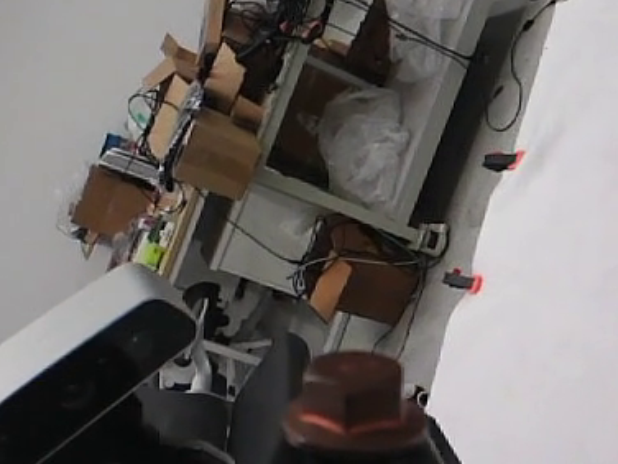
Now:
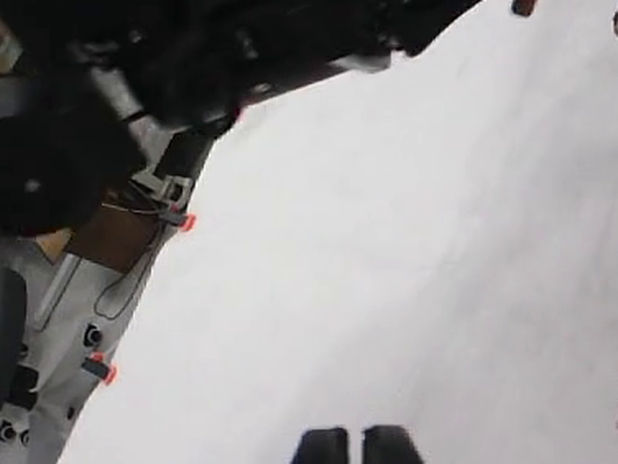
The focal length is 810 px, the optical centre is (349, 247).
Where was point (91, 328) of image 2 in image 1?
hidden
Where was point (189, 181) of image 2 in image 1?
[444, 227]
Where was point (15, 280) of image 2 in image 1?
[295, 340]
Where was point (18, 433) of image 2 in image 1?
out of view
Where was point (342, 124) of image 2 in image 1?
out of view
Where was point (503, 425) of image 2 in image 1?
out of view
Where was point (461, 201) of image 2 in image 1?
out of view
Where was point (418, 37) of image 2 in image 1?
moved
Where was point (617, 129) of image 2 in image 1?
out of view
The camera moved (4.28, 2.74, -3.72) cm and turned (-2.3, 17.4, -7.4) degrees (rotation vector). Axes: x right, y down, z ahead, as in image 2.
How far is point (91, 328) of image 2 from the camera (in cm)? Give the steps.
In image 1: hidden, so can't triangulate
Depth by eye: about 269.0 cm
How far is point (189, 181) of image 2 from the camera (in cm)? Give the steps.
In image 1: (444, 227)
Lens distortion: small
With the camera's turn undone = (444, 227) rotated by (2.3, -17.4, 7.4) degrees = (200, 190)
Shift in x = 200 - 189 = 11 px
Pixels from centre = 200 - 349 = -149 px
Depth = (focal length * move right - pixels from centre * move ahead) / shift = (810 * 4.28 - (-149) * (-3.72)) / 11 = (3466.8 - 554.28) / 11 = 2912.52 / 11 = 264.8 cm
